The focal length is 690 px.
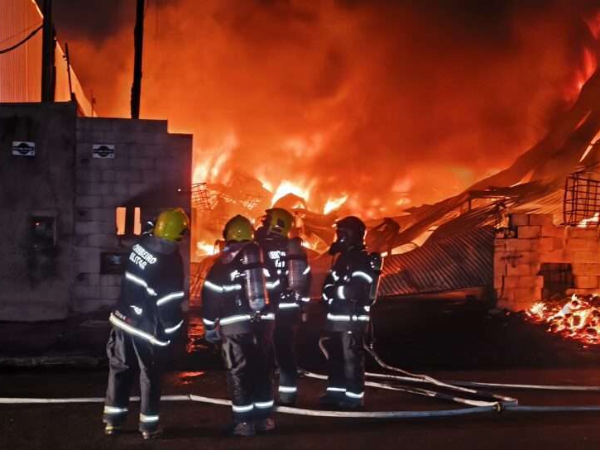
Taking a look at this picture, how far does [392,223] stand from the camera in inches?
689

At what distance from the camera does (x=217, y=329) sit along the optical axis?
5420 mm

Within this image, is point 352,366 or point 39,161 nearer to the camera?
point 352,366

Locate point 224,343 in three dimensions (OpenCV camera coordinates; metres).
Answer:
(-0.60, 0.94, 5.47)

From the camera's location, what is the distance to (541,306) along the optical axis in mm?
12810

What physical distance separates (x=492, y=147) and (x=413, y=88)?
12.7ft

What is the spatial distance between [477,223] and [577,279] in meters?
3.62

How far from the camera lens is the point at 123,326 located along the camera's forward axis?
529cm

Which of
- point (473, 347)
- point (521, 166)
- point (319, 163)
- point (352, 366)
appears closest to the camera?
point (352, 366)

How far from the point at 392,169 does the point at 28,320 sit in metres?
16.3

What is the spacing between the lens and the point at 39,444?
17.0 feet

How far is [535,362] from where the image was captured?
8923 millimetres

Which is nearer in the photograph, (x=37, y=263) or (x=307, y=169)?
(x=37, y=263)

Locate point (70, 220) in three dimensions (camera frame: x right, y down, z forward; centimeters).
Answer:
(-417, -8, 1255)

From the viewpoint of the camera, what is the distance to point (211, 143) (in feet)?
88.6

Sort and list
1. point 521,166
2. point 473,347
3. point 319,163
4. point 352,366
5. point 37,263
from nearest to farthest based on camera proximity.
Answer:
point 352,366, point 473,347, point 37,263, point 521,166, point 319,163

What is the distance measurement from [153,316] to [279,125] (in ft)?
74.2

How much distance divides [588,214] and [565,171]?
3.65 meters

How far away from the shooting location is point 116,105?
105 ft

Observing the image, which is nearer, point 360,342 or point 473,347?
point 360,342

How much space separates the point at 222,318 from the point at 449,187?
2099 cm

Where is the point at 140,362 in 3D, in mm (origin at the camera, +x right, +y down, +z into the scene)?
(-1226, 1058, 5297)

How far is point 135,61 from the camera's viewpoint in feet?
49.6
